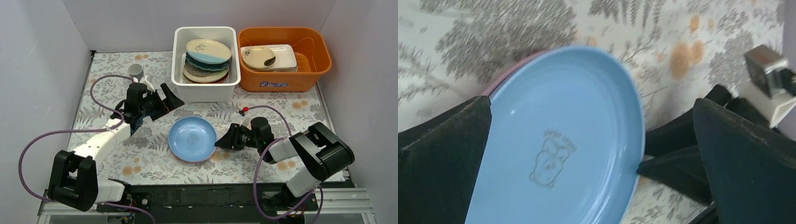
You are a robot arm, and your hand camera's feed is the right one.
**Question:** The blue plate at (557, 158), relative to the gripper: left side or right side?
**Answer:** left

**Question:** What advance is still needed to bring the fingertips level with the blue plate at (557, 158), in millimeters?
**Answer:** 42 millimeters

